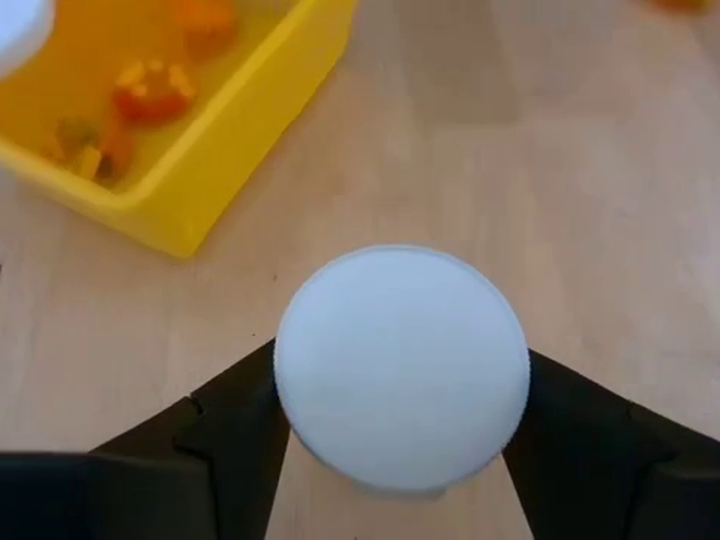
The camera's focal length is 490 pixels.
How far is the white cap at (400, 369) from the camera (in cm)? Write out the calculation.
Actual size ~ 4.3 cm
Edges: (275, 369), (528, 369)
Size in pixels = 528 - 275 = 253 px
Distance = focal length * actual size / size in pixels = 490 * 4.3 / 253 = 8.3 cm
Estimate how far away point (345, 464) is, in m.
0.08
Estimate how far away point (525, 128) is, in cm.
20.4
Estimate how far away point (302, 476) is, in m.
0.14
